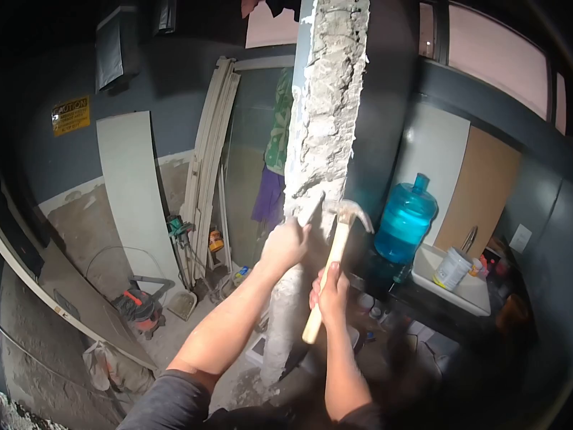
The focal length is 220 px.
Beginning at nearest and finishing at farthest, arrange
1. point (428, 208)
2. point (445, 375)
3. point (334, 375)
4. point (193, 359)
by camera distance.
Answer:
point (193, 359) < point (334, 375) < point (428, 208) < point (445, 375)

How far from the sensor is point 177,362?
0.252 m

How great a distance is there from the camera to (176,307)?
5.427 feet

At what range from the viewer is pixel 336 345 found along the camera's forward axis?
1.214 feet

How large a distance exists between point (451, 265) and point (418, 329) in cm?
81.3

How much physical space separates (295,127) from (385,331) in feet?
5.822

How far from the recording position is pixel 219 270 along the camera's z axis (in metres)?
2.318

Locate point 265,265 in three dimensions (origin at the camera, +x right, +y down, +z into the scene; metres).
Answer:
(-0.038, 0.092, 0.392)

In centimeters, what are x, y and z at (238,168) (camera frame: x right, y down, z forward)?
(-46.7, -46.7, 211.3)

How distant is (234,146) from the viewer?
6.851 feet

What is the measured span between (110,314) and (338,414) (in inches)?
67.98

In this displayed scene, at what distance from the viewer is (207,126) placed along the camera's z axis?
1673mm

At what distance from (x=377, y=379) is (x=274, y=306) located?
59.50 inches

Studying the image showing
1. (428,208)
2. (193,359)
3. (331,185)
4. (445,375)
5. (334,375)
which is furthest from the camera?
(445,375)

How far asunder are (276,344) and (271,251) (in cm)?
71.6

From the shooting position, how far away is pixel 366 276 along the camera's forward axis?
1100 mm

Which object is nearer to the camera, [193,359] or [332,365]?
[193,359]

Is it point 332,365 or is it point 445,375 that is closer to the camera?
point 332,365

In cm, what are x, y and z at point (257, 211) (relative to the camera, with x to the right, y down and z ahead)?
(-21.7, -2.4, 166.8)

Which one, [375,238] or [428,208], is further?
[375,238]

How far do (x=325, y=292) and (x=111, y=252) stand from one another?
5.884 feet

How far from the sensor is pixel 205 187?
1835 millimetres

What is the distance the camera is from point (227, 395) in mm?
1147
